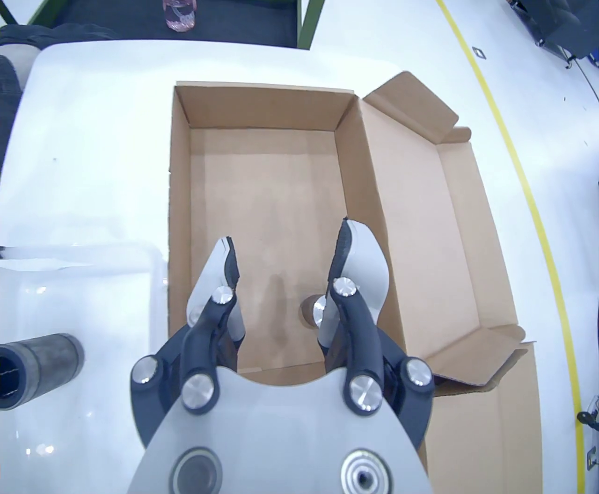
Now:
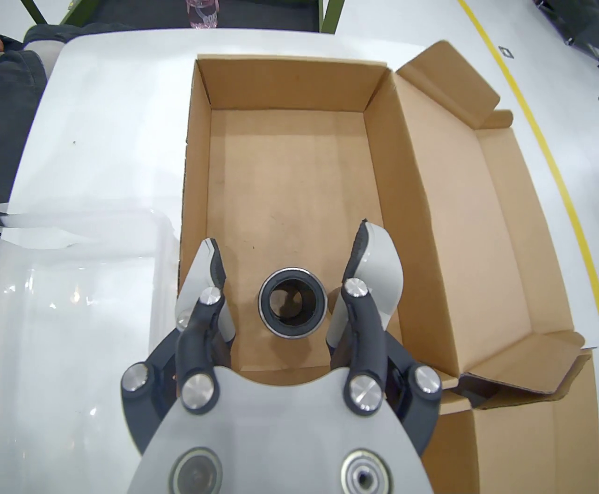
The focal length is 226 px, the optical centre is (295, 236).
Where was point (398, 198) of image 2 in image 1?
[363, 215]
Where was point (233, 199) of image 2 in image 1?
[214, 216]
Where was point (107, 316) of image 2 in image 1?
[98, 329]
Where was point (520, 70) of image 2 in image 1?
[491, 71]
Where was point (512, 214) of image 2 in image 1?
[465, 224]
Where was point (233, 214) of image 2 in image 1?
[214, 230]
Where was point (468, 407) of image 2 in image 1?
hidden
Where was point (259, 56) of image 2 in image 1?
[235, 83]
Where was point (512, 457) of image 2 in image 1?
[458, 436]
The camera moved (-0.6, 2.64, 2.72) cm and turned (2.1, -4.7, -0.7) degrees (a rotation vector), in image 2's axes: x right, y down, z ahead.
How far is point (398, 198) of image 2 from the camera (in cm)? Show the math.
Same point in image 1: (363, 215)
Lens distortion: small
With the camera's turn undone = (363, 215) rotated by (-2.1, 4.7, 0.7) degrees = (384, 224)
Parallax in y = 224 - 198 = 26 px
Pixels from centre = 224 - 236 = -12 px
Depth = (focal length * move down - pixels from centre * move ahead) / parallax = (226 * 2.64 - (-12) * 2.72) / 26 = (596.64 - (-32.64)) / 26 = 629.28 / 26 = 24.2 cm
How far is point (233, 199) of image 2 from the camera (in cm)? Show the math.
Same point in image 1: (214, 216)
Lens distortion: small
With the camera's turn undone = (214, 216) rotated by (-2.1, 4.7, 0.7) degrees = (235, 224)
Parallax in y = 224 - 199 = 25 px
Pixels from centre = 224 - 236 = -12 px
Depth = (focal length * move down - pixels from centre * move ahead) / parallax = (226 * 2.64 - (-12) * 2.72) / 25 = (596.64 - (-32.64)) / 25 = 629.28 / 25 = 25.2 cm
